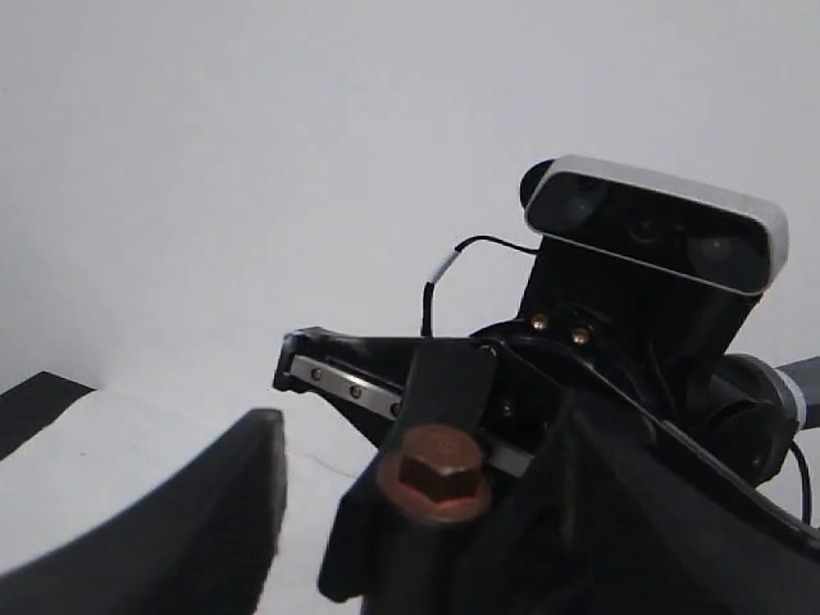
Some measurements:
Q1. Report the depth value at the bolt at x=440, y=467. Answer in cm.
A1. 11.2cm from the camera.

Q2. To grasp the bolt at x=440, y=467, what opening width is needed in cm?
A2. Around 1.5cm, I'd say.

